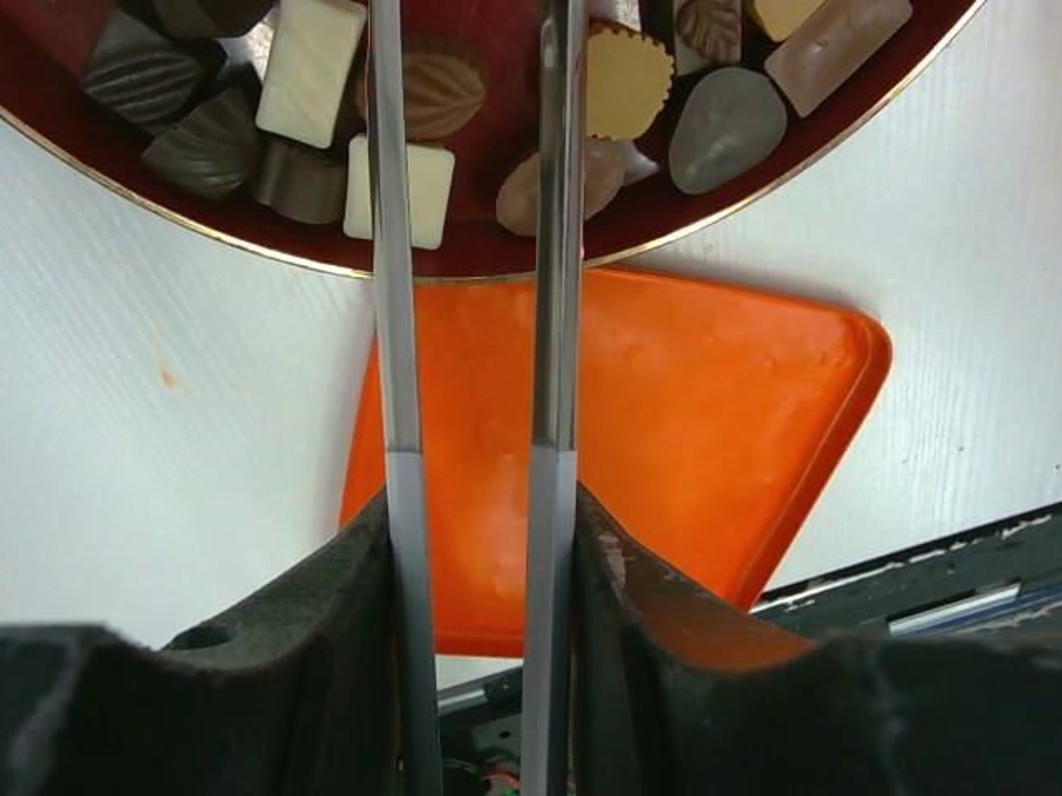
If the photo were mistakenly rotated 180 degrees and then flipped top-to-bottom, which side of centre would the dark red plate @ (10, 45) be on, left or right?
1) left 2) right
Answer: 2
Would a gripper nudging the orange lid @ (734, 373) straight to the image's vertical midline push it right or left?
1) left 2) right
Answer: 1
